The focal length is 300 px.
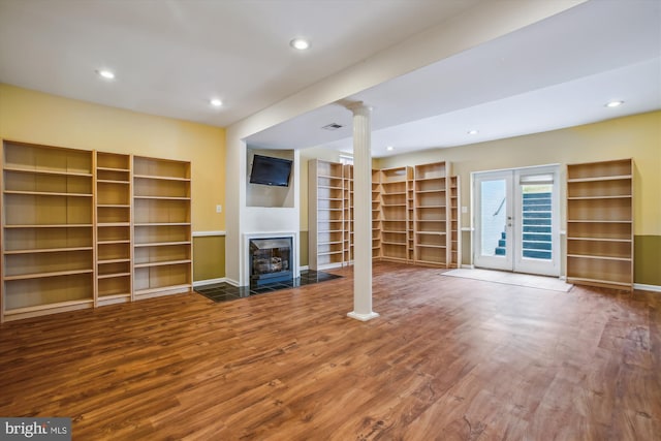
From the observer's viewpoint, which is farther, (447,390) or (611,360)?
(611,360)

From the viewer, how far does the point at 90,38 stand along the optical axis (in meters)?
2.64

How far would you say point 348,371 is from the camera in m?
2.28

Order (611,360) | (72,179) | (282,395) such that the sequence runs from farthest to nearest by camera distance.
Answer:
(72,179) → (611,360) → (282,395)

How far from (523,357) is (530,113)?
3775 mm

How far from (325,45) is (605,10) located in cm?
201

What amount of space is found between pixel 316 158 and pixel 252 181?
1.92 meters

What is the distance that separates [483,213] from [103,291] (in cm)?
706

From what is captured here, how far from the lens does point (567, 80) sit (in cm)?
282

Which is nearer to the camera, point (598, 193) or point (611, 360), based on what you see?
point (611, 360)

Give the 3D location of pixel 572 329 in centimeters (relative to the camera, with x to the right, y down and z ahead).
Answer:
(250, 113, 307)

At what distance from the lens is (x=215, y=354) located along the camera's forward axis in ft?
8.38

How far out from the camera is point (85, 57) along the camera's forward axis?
2939 mm

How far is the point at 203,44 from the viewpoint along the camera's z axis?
276 centimetres

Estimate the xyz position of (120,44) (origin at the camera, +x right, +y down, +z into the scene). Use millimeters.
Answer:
(-1942, -1622, 2742)

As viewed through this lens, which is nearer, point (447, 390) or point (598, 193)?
point (447, 390)

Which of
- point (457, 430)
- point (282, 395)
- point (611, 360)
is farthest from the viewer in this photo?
point (611, 360)

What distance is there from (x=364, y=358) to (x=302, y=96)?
10.0 feet

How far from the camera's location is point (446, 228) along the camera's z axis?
677 cm

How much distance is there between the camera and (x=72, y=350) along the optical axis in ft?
8.73

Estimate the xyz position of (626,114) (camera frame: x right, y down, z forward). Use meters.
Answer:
(4.61, -1.66, 4.62)

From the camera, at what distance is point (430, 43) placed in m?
2.49

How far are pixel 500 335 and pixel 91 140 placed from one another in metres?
5.58
